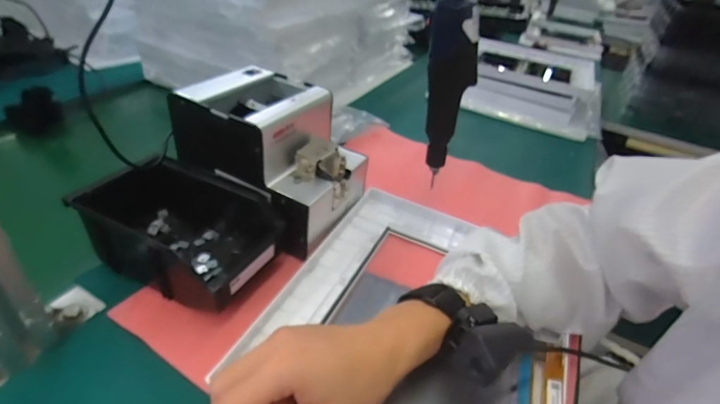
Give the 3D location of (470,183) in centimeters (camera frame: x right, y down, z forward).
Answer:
(16.6, -2.8, 60.1)

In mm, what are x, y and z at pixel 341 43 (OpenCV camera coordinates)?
(-34, -286, 724)

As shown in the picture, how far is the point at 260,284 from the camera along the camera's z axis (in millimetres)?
397

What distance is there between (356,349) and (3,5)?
964 millimetres

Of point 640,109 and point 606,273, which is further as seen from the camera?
point 640,109

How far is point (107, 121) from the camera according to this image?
649 mm

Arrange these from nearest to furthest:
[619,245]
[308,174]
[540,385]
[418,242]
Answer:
[619,245] < [540,385] < [308,174] < [418,242]

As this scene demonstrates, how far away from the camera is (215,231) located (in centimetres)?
44.7

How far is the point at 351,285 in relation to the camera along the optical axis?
40.3 centimetres

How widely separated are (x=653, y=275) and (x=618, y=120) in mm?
760

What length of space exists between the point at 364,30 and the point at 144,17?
0.385 meters

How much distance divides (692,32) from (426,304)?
2.812 feet

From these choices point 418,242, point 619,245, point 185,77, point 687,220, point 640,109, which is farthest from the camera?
point 640,109

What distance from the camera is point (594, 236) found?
30.8cm

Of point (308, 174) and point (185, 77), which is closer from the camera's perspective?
point (308, 174)

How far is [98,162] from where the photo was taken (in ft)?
2.148

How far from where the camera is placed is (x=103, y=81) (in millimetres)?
721

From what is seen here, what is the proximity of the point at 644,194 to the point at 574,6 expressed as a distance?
123.3 centimetres

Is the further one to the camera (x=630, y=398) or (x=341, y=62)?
(x=341, y=62)

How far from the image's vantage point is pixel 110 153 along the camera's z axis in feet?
2.158

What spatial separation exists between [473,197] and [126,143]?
57.0cm

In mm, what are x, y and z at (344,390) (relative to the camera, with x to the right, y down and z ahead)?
(-10, 118, 252)

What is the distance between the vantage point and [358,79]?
820 mm
